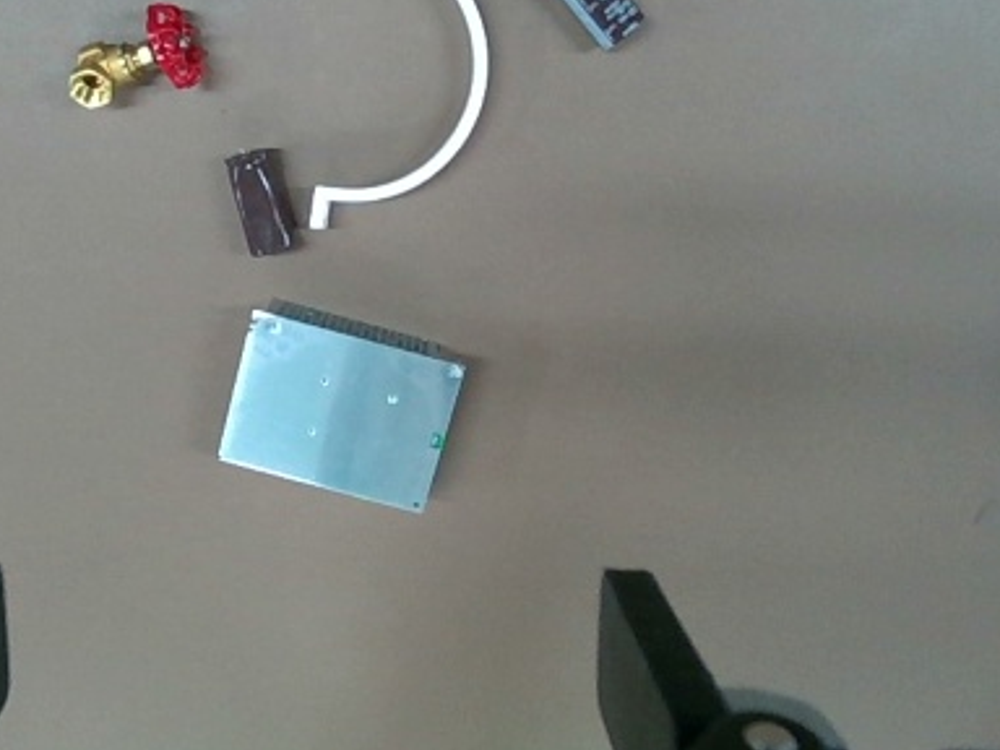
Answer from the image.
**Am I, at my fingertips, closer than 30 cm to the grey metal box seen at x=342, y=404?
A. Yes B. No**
B. No

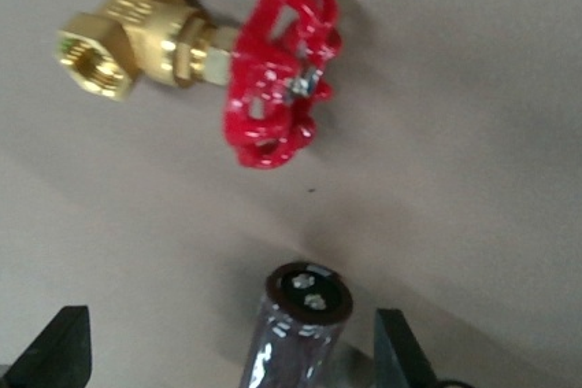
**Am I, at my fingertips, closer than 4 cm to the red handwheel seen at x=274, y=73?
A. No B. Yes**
A. No

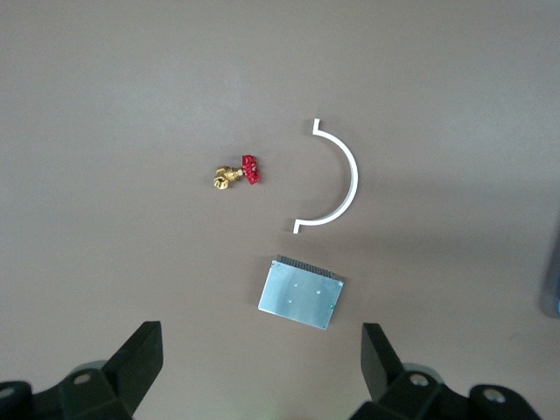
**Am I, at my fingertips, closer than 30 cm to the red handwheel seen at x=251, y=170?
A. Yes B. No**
B. No

